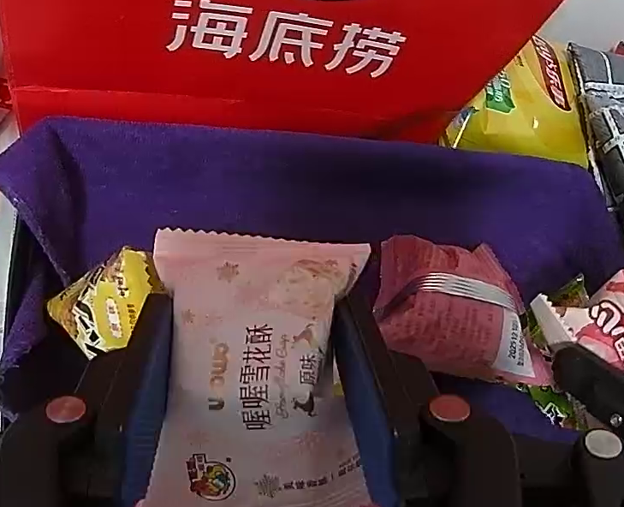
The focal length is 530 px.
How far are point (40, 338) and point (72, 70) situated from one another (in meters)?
0.107

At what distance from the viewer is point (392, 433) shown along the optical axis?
77 millimetres

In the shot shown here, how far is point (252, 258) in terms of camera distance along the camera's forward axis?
0.419ft

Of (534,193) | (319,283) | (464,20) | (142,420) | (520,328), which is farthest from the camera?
(534,193)

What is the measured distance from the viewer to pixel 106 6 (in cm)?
16.1

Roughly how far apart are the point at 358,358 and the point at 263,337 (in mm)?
22

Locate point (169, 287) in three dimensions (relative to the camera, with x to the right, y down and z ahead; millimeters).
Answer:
(-34, 9, 122)

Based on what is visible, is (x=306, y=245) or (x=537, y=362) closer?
(x=306, y=245)

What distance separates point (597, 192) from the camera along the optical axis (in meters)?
0.311

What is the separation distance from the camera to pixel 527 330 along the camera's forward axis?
0.232m

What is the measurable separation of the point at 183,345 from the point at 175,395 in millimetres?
11

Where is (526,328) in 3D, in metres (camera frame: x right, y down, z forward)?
(0.101, 0.037, 0.233)

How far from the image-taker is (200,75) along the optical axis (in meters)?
0.204

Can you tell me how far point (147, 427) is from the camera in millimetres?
86

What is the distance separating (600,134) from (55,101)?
12.93 inches

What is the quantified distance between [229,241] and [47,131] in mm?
119

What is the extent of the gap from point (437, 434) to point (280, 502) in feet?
0.141

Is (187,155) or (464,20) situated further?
(187,155)

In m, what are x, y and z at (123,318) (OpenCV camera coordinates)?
(-0.052, 0.019, 0.139)

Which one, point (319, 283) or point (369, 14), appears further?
point (369, 14)

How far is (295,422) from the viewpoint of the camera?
10.6 centimetres

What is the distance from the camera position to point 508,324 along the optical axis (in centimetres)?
22.3

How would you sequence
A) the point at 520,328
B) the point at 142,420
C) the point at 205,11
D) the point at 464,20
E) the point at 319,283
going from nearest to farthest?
the point at 142,420
the point at 319,283
the point at 205,11
the point at 464,20
the point at 520,328
